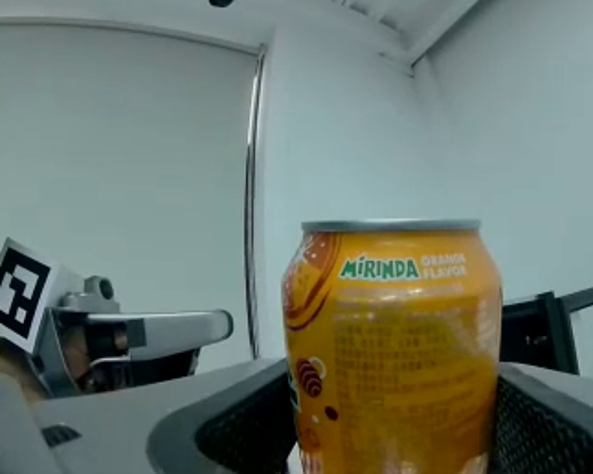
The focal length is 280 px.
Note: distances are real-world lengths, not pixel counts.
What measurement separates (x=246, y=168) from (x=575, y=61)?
5.897 ft

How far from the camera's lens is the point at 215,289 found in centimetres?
126.5

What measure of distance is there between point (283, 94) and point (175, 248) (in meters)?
0.90

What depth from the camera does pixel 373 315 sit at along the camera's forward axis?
5.7 centimetres

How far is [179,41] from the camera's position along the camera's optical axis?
157.1 centimetres

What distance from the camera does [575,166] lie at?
82.4 cm

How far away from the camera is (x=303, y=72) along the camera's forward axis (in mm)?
1476

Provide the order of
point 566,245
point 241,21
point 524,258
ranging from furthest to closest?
point 241,21
point 524,258
point 566,245

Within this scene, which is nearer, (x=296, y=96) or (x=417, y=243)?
(x=417, y=243)

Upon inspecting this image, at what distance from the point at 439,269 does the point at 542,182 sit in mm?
1521

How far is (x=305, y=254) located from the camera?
0.246 ft

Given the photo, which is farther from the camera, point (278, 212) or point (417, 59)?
point (417, 59)

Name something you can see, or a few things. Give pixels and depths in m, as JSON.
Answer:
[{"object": "can", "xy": [391, 383], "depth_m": 0.056}]

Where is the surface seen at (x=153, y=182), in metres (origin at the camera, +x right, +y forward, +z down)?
(-0.681, 1.318, -0.244)

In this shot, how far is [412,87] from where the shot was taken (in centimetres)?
181.4

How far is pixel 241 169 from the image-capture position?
1.46 meters

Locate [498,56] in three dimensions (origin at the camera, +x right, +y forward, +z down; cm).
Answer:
(114.0, 118.5, -114.0)

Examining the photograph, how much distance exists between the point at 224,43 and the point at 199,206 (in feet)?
3.69
